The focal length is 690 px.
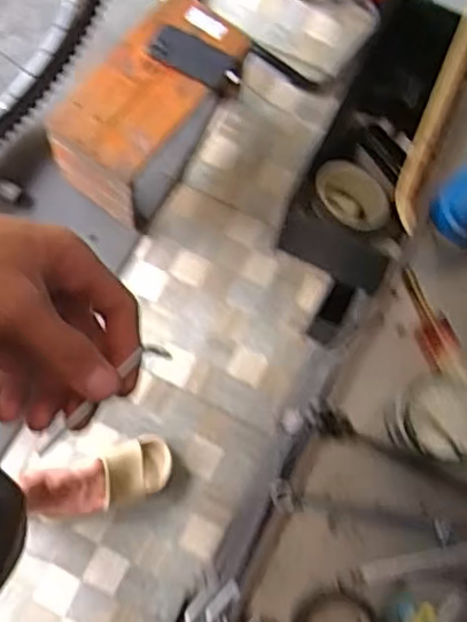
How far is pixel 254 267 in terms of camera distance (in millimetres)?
1501

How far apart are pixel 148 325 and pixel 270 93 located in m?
0.599

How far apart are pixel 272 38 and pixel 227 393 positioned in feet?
2.805

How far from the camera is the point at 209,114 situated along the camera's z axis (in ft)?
5.054

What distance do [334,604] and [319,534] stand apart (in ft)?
0.149

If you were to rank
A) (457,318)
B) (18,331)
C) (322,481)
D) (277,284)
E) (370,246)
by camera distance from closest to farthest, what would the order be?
(18,331) → (322,481) → (457,318) → (370,246) → (277,284)

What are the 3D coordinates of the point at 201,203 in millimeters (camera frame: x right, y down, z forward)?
(-72, -240, 1536)

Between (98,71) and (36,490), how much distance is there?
803 mm

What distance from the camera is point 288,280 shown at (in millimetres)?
1500

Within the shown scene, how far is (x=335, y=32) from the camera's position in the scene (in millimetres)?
1588

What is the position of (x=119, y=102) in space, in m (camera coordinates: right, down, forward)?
(-0.219, -0.402, 1.314)

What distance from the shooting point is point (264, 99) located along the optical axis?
1569 millimetres

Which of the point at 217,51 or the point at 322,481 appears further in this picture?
the point at 217,51

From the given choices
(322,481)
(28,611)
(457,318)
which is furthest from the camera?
(28,611)

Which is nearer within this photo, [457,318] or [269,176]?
[457,318]

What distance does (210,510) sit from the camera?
52.83 inches

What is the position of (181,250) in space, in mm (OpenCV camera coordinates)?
(-113, -132, 1499)

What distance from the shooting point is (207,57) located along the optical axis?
1358 mm

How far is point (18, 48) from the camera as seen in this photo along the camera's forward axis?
1399 millimetres

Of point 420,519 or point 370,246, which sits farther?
point 370,246

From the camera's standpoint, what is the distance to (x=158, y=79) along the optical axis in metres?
1.337

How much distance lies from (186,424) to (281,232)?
2.262ft

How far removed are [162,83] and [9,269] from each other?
1110 mm
